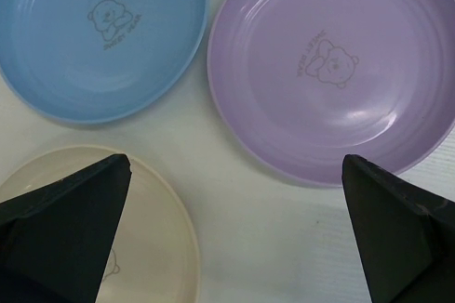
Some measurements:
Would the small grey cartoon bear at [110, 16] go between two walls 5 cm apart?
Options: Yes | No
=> Yes
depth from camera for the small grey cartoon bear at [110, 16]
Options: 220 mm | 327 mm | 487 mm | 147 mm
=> 327 mm
